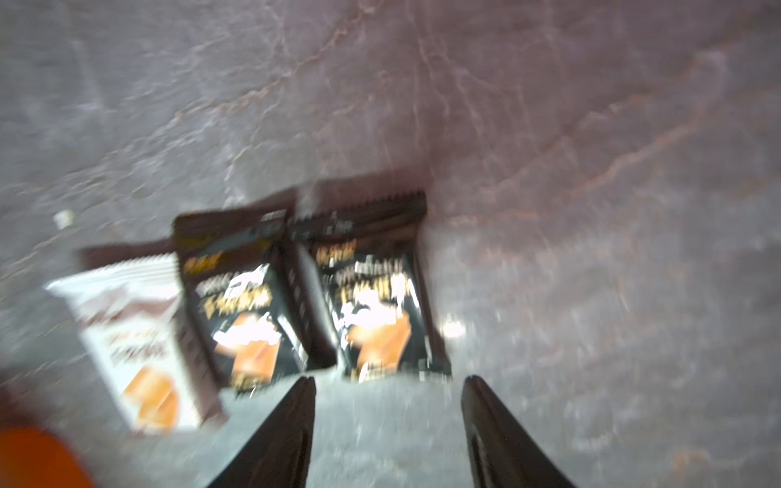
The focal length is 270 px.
**If I push the white packet at 123,299 from its left side, will it move toward the centre or away from the centre of the photo?**
toward the centre

**To approach the black packet at 359,241 from the side away from the white packet at 123,299, do I come in from the right or left, in the camera view?**
right

